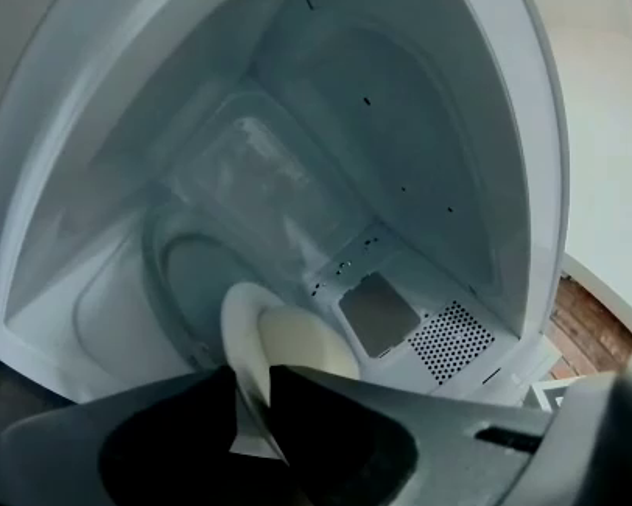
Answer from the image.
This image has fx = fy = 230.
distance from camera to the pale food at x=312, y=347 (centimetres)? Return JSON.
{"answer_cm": 14.3}

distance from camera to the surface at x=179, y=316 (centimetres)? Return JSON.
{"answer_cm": 12.9}

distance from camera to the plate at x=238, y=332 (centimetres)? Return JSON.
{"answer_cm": 10.9}

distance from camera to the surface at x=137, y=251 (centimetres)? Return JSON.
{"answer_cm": 13.2}

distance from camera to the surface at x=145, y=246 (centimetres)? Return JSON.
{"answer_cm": 14.3}

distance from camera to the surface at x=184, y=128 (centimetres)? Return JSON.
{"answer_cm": 19.7}

